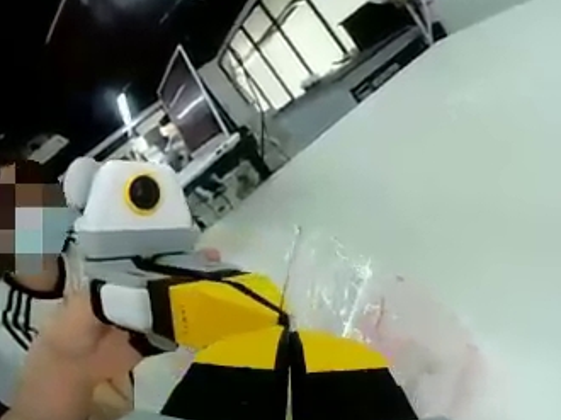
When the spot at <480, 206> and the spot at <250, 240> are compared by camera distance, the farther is the spot at <250, 240>.
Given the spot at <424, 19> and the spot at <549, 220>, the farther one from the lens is the spot at <424, 19>.
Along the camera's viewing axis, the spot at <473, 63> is 0.60 meters out.
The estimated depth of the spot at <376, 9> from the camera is 3.07 meters.
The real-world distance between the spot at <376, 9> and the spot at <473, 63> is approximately 3.05 meters.
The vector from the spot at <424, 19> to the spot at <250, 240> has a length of 2.54 meters.
